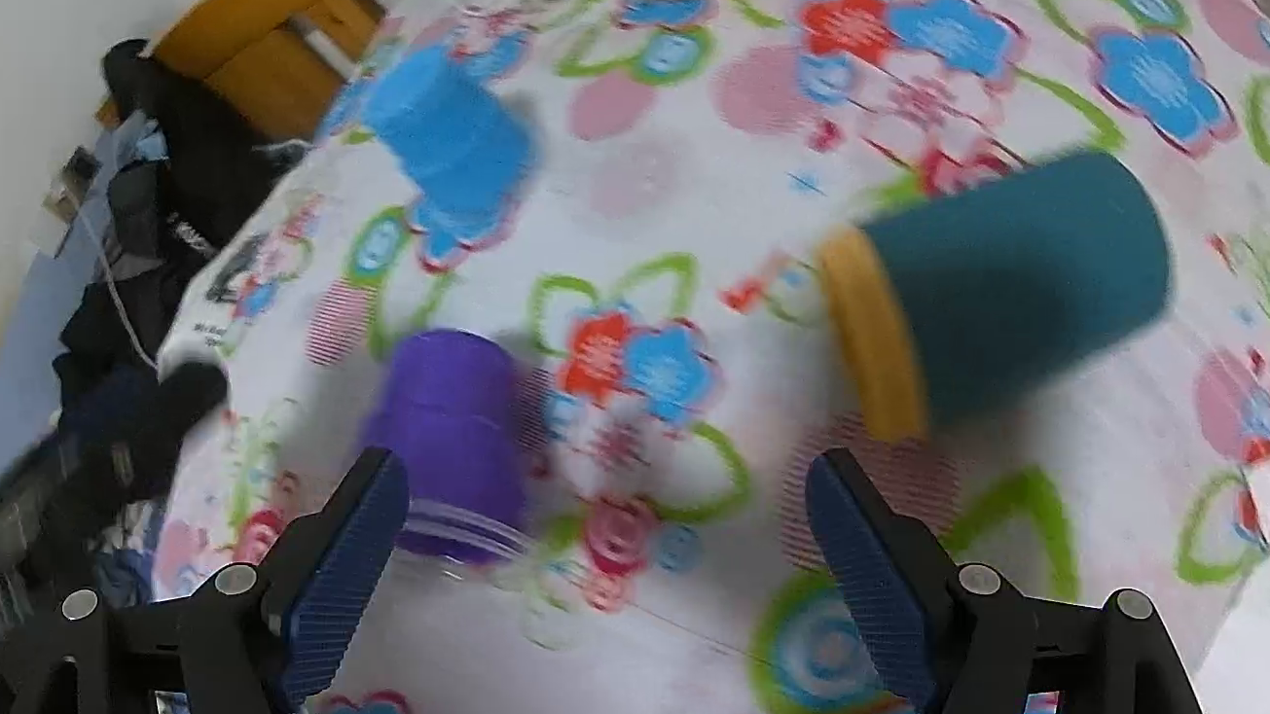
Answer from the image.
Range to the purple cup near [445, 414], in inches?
I'd estimate 7.7 inches.

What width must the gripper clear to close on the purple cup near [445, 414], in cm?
My estimate is 5.1 centimeters.

